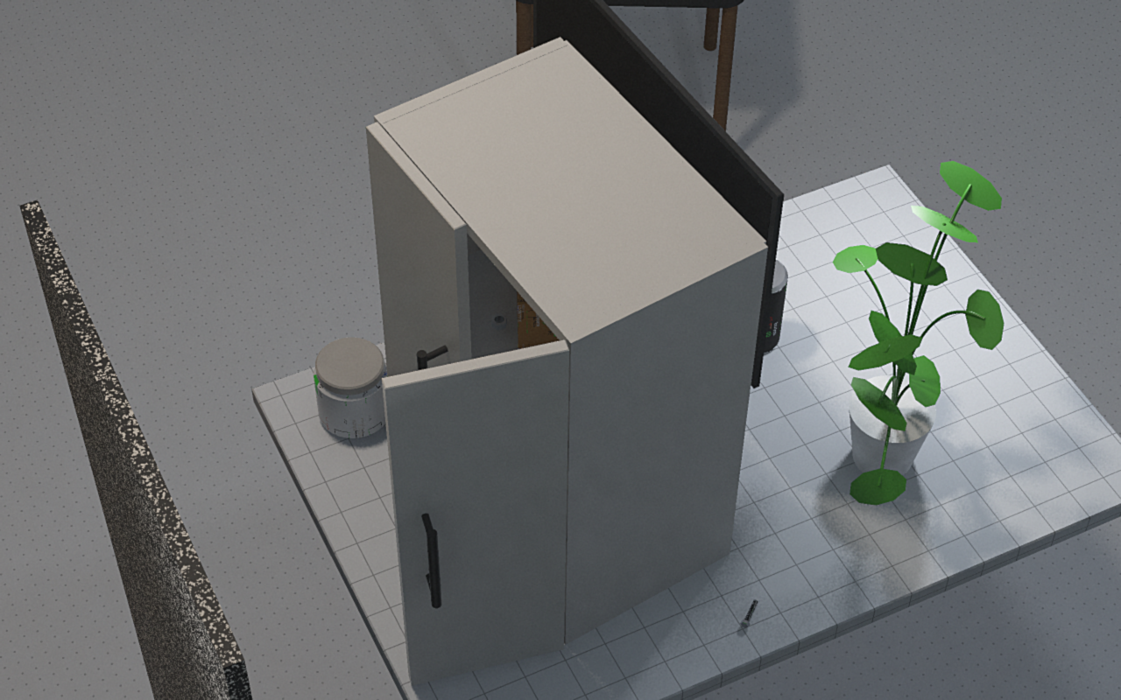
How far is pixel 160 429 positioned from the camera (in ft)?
11.86

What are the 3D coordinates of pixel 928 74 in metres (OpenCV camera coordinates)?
(0.770, -0.576, 4.251)

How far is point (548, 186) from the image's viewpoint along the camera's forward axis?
6.688 feet

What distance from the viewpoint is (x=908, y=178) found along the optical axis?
4047mm

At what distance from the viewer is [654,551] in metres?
2.27

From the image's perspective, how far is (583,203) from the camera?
2.02 m

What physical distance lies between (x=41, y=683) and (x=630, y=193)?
5.523 ft

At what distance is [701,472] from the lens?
2.21 meters

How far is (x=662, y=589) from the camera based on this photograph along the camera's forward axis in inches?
92.17

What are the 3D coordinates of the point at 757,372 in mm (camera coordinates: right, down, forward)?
(226, 26, 2328)

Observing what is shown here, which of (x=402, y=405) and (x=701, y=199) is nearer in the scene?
(x=402, y=405)

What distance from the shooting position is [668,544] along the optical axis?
2.28m

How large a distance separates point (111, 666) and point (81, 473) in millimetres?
406

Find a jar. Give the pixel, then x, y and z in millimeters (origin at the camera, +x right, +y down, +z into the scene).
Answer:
(350, 387), at (-249, 44, 2414)

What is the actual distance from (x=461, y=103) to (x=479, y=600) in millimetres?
527

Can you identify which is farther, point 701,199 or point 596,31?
point 596,31

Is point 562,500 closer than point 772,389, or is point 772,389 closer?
point 562,500

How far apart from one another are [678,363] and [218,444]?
1726mm
